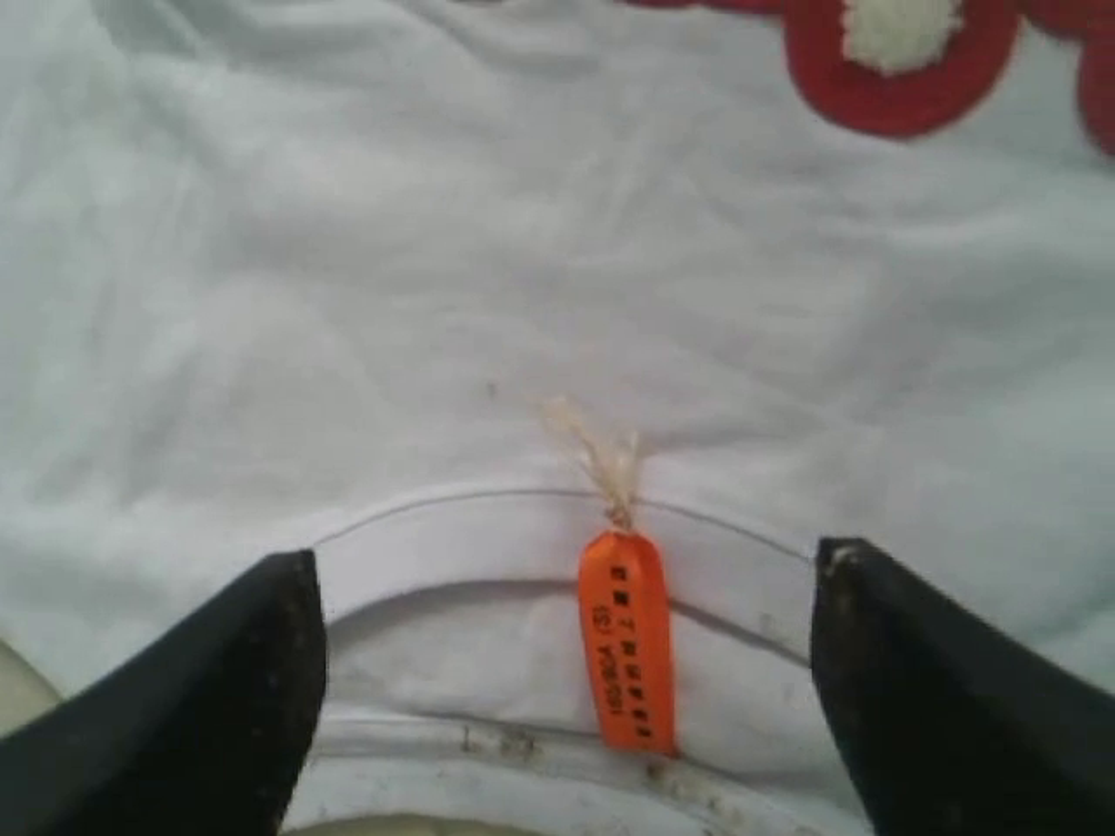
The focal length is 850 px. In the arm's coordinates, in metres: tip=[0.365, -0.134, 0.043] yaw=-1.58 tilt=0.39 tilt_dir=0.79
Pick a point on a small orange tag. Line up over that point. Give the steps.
Small orange tag: pixel (628, 641)
Spot straight below the gripper: (640, 512)
Error right in the image ≈ -0.001 m
Error up in the image ≈ -0.024 m
Image right, in the arm's axes = (cos(yaw), sin(yaw)) = (cos(-1.58), sin(-1.58)) = (-0.009, -1.000)
Image up, in the arm's axes = (-sin(yaw), cos(yaw)) = (1.000, -0.009)
Move = error right × image right + error up × image up = -0.001 × (-0.009, -1.000) + (-0.024) × (1.000, -0.009) = (-0.024, 0.001) m
Target = tip + move = (0.365, -0.134) + (-0.024, 0.001) = (0.341, -0.133) m
Distance to move = √((-0.024)² + 0.001²) = 0.024 m
Lined up already (within 0.02 m)? 0.024 ≥ 0.02, so no
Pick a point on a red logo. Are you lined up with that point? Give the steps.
Red logo: pixel (899, 61)
Spot straight below the gripper: (640, 512)
Error right in the image ≈ 0.045 m
Error up in the image ≈ 0.086 m
Image right, in the arm's axes = (cos(yaw), sin(yaw)) = (cos(-1.58), sin(-1.58)) = (-0.009, -1.000)
Image up, in the arm's axes = (-sin(yaw), cos(yaw)) = (1.000, -0.009)
Move = error right × image right + error up × image up = 0.045 × (-0.009, -1.000) + 0.086 × (1.000, -0.009) = (0.086, -0.046) m
Target = tip + move = (0.365, -0.134) + (0.086, -0.046) = (0.451, -0.180) m
Distance to move = √(0.086² + (-0.046)²) = 0.098 m
Lined up (within 0.02 m)? 0.098 ≥ 0.02, so no
